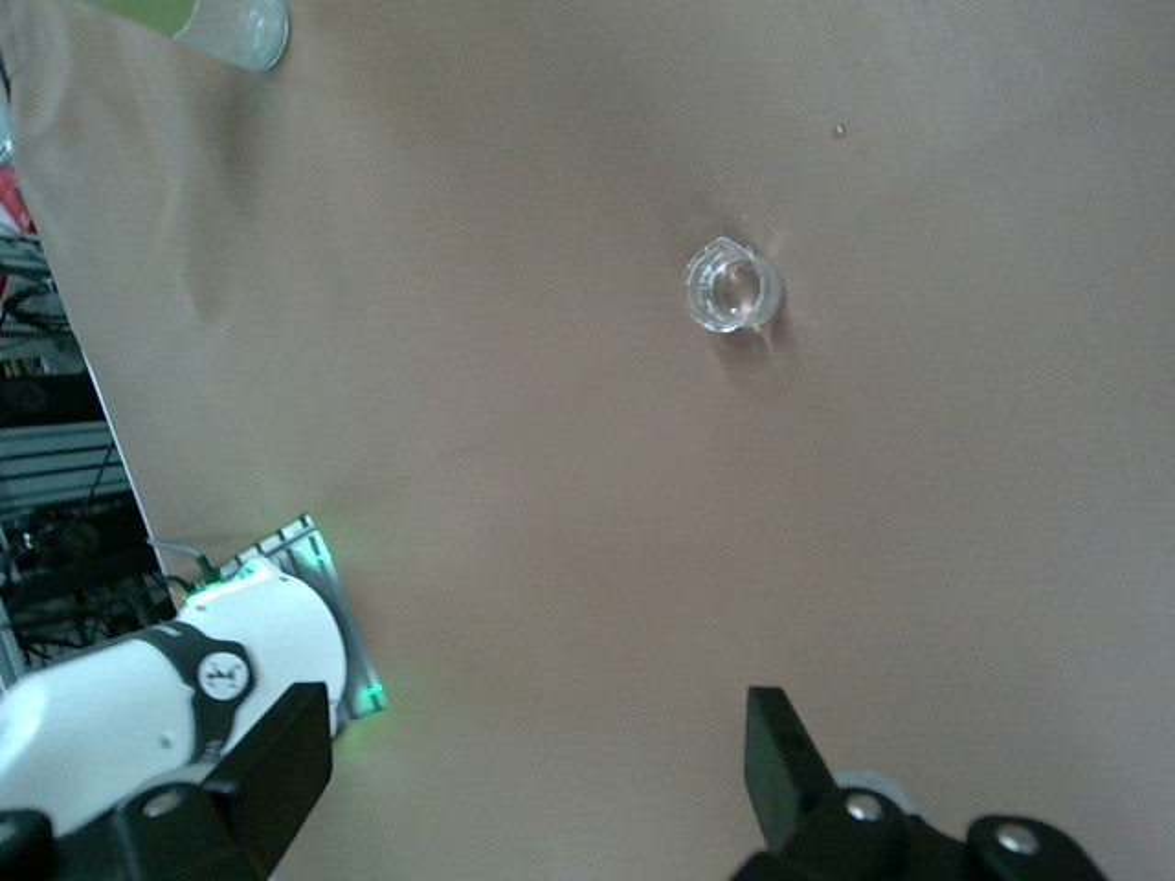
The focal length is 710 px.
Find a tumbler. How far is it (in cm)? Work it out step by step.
Pixel: (735, 290)
Opposite edges: (688, 268), (778, 313)
Size in pixels = √((778 - 688)² + (313 - 268)²) = 101 px
Actual size ≈ 6.7 cm
Distance = focal length · actual size / size in pixels = 710 · 6.7 / 101 = 47.1 cm
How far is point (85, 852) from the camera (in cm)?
9.9
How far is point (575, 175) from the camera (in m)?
0.50
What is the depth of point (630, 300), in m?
0.49
